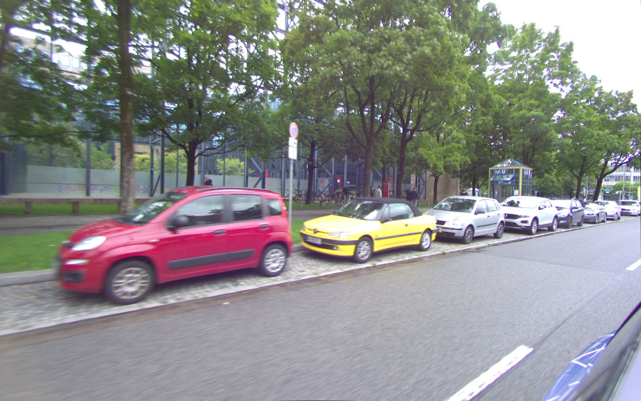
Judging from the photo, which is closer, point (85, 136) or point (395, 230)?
point (395, 230)

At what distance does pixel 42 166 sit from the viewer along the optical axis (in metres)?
20.6

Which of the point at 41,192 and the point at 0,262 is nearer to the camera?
the point at 0,262

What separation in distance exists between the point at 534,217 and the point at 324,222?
1051 cm

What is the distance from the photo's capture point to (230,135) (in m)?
18.2

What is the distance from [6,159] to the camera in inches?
754

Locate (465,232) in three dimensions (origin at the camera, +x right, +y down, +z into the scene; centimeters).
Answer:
(464, 107, 1029)

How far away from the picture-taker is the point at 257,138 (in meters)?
18.3

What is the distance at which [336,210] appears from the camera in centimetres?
888

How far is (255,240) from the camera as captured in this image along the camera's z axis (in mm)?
5594

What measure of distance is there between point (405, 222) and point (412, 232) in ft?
1.28

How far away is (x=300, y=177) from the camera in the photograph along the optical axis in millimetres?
32934

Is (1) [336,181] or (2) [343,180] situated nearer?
(2) [343,180]

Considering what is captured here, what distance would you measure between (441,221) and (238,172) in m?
27.2

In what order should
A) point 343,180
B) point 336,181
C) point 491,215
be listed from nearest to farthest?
point 491,215
point 343,180
point 336,181

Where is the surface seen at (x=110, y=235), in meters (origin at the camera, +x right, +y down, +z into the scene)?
(-2.67, 0.48, 4.29)

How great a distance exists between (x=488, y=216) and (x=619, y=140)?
25.9m

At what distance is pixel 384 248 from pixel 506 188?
2513 cm

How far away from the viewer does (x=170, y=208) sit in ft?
15.7

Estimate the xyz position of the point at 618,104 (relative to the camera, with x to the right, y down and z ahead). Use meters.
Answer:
(28.57, -8.34, 31.31)

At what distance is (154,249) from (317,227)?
3.63 m

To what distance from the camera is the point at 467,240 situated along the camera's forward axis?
34.2ft

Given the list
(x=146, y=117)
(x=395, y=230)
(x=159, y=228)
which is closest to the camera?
(x=159, y=228)
